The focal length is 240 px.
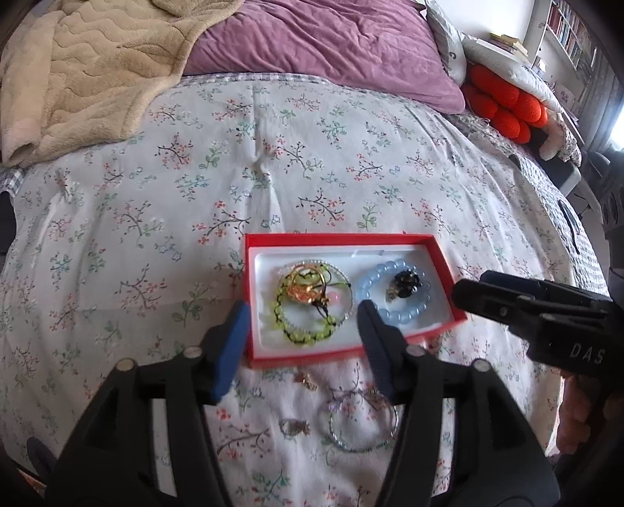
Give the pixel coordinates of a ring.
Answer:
(295,427)

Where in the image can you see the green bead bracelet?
(308,335)

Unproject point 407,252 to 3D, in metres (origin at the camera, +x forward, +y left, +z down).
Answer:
(0.215, -0.101, 0.007)

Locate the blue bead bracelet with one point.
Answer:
[367, 287]

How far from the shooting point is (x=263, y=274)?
7.08 inches

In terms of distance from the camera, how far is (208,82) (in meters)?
0.357

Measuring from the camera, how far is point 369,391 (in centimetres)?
17.5

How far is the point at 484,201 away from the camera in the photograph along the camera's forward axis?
343mm

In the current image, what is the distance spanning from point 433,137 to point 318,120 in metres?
0.239

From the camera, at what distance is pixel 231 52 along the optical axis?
15.17 inches

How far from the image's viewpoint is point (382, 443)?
145 mm

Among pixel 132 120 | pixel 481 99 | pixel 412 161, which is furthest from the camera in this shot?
pixel 481 99

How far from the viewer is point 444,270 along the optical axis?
19.9 centimetres

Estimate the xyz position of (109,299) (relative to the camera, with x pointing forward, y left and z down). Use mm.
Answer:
(173, 187, 52)

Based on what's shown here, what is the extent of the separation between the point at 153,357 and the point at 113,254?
120mm

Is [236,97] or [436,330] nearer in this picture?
[436,330]

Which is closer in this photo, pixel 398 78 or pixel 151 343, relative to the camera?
pixel 151 343

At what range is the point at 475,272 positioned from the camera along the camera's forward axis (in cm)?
26.2

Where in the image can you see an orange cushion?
[505,101]

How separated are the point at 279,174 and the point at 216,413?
10.48 inches

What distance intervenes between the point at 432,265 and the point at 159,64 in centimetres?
59.2

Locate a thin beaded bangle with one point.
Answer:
(363, 423)

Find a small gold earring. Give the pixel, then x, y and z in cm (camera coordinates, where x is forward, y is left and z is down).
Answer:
[306,379], at (17.5, -0.4, 11.0)
